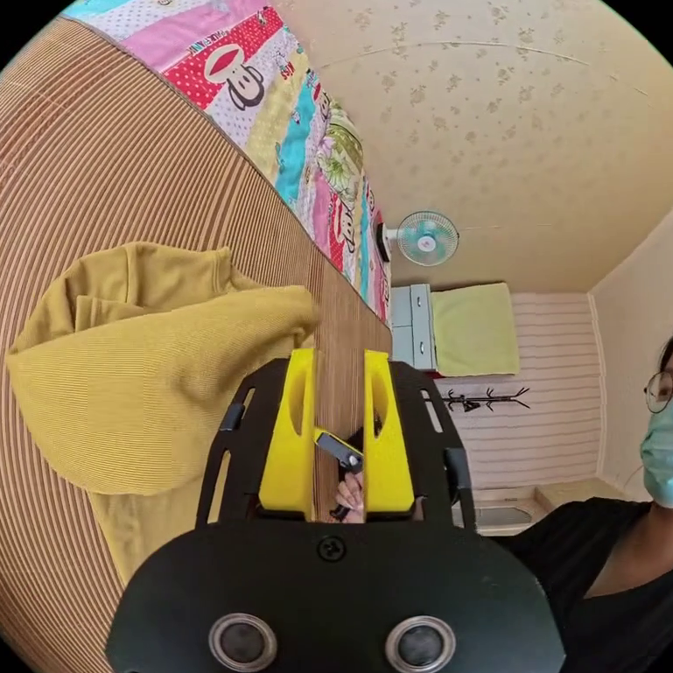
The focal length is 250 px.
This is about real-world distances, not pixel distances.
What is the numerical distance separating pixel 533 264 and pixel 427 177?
162.8 centimetres

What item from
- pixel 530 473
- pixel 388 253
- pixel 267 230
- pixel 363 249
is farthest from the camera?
pixel 530 473

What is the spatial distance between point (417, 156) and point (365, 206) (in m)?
0.421

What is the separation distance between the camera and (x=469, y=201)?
4.530 feet

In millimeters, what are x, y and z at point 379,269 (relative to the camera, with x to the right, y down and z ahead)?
(252, -397, 1429)

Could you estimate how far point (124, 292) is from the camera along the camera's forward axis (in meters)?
0.193

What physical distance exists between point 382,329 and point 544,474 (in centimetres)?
274.0

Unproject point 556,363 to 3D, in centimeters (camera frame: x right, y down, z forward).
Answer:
(260.5, 26.4, 220.4)

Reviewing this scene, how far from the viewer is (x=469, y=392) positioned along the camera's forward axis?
2441 mm

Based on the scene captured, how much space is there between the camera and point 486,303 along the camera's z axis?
2.355 metres

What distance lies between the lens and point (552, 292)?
2.414 meters

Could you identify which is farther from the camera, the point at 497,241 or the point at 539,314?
the point at 539,314

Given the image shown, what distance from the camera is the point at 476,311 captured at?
2.381m

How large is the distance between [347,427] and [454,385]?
2146mm

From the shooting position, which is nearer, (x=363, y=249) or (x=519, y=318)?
(x=363, y=249)

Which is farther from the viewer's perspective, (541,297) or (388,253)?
(541,297)

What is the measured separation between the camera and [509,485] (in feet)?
6.789

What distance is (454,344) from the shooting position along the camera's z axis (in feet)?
7.893

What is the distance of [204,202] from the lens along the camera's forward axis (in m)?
0.315

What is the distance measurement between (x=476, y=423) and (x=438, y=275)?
1684 millimetres

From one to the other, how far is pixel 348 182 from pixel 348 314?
0.537 m

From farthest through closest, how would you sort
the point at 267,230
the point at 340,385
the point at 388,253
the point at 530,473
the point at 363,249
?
1. the point at 530,473
2. the point at 388,253
3. the point at 363,249
4. the point at 340,385
5. the point at 267,230

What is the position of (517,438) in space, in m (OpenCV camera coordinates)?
(2.058, 1.111, 2.176)
